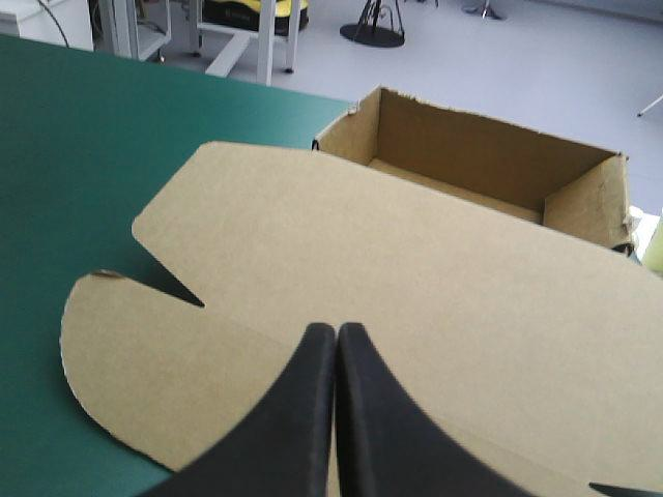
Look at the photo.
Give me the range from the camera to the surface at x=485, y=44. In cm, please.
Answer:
Seen from the camera, the surface at x=485, y=44 lies at a depth of 374cm.
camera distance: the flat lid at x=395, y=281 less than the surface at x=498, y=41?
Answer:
yes
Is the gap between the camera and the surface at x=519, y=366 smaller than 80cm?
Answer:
yes
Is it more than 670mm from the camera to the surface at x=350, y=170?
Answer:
no
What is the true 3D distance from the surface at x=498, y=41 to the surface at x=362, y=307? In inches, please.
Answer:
The vector from the surface at x=498, y=41 to the surface at x=362, y=307 has a length of 155in.
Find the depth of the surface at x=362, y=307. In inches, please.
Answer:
The distance between the lens and the surface at x=362, y=307 is 15in.
